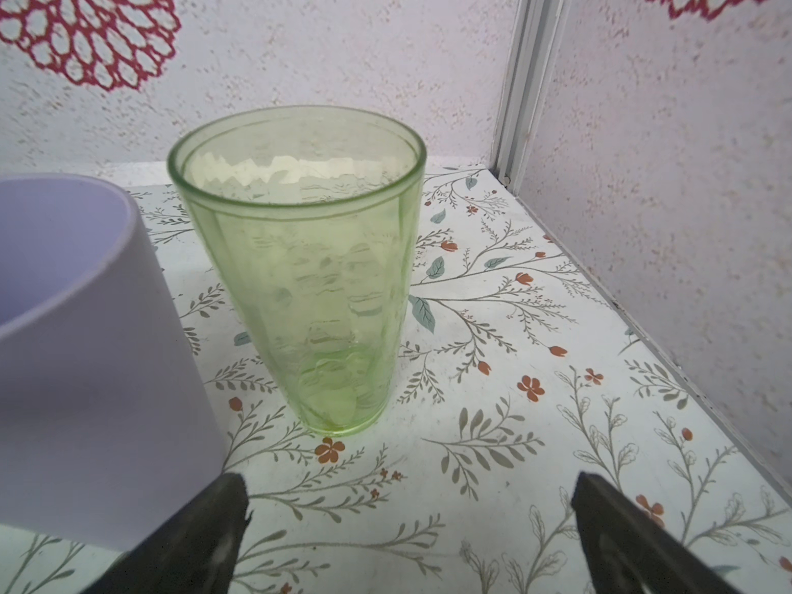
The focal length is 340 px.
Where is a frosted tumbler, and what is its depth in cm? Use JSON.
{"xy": [315, 209], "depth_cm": 8.9}
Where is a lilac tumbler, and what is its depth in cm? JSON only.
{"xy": [76, 441], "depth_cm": 9.5}
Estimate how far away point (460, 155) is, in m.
0.498
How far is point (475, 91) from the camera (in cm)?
44.9
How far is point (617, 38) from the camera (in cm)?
31.5
